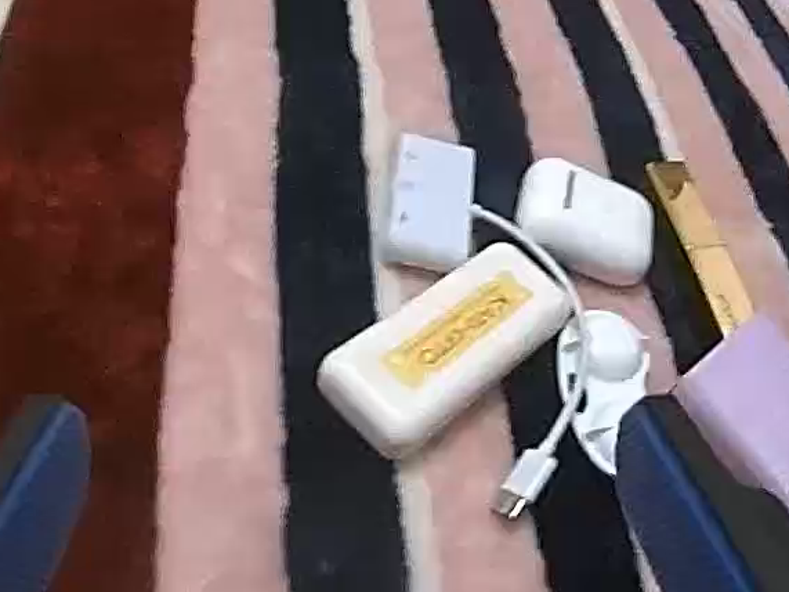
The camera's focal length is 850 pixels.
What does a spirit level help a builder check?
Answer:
Whether a surface is level or upright
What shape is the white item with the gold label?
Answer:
A long box with rounded corners
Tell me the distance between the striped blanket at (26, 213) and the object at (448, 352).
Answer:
13.4 cm
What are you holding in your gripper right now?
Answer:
I don't appear to be holding anything; my fingers are open.
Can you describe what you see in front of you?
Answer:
Several small items, mostly white, lie grouped together on a soft striped fabric in pink, black, cream and dark red. Among them are a rounded case with a gold label, a small adapter with a cable, and a gold-coloured stick-like item beside a pale purple object. Two dark blue gripper fingers show at the lower edges of the view.
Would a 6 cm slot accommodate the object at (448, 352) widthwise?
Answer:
yes
